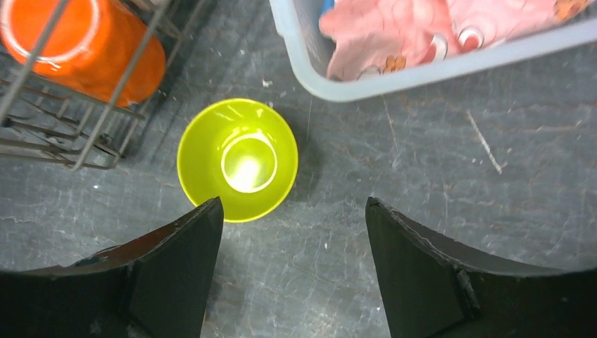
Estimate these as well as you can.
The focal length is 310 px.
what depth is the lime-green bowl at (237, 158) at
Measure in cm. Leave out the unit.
32.1
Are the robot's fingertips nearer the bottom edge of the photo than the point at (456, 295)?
no
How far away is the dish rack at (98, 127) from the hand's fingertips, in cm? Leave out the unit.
19.2
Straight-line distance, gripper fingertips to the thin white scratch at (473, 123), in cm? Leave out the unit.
24.5
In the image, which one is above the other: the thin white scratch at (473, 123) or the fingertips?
the thin white scratch at (473, 123)
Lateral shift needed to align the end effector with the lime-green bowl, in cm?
6.1 left
